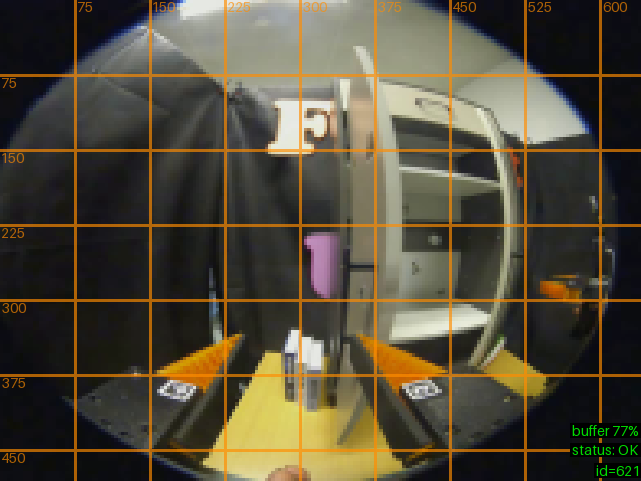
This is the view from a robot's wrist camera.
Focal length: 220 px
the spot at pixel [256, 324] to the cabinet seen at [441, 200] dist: 35.1 inches
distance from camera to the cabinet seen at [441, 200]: 27.2 inches
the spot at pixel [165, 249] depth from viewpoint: 16.9 inches
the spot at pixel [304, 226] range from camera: 29.9 inches
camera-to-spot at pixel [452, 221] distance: 27.2 inches
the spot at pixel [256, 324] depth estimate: 30.2 inches
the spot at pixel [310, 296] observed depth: 30.8 inches
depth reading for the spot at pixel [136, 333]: 11.8 inches
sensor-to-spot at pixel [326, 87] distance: 28.1 inches
